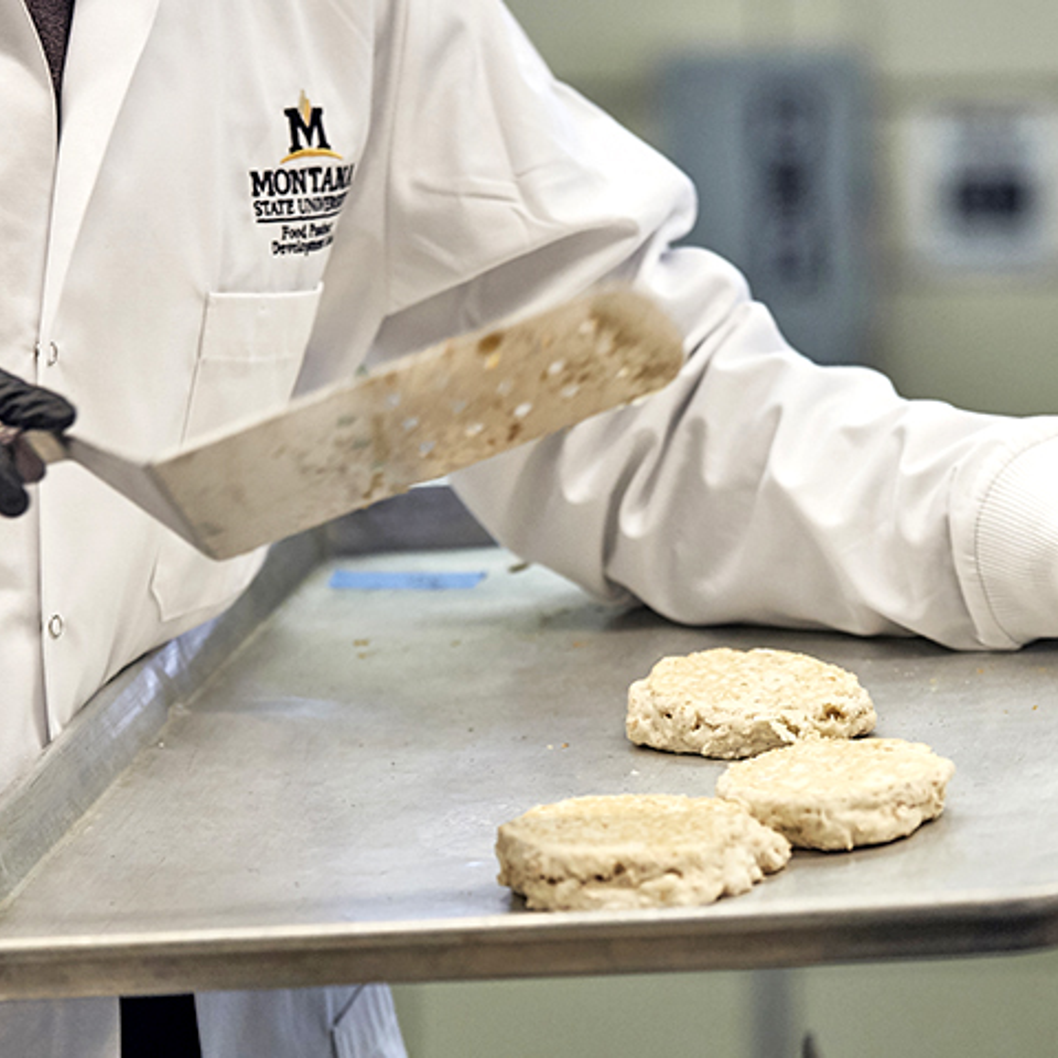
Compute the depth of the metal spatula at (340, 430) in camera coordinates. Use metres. roughly 0.99 m
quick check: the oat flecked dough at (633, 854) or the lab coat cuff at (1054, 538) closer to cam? the oat flecked dough
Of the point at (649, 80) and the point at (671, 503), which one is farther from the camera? the point at (649, 80)
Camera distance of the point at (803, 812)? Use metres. roughly 1.07 m
